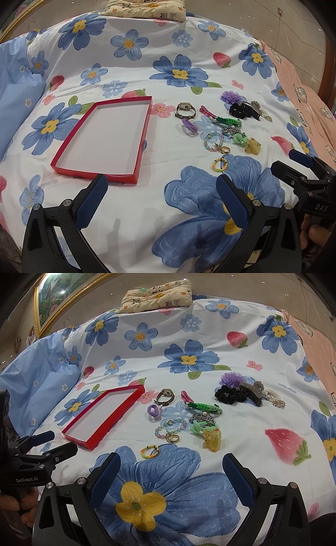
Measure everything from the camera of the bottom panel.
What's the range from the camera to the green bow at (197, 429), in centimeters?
~24.3 cm
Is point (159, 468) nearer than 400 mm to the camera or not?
Yes
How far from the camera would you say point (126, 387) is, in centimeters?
~48.5 cm
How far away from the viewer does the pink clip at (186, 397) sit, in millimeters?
~357 mm
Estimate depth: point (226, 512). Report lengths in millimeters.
~125 mm
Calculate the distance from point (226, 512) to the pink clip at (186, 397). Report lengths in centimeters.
~29.6 cm
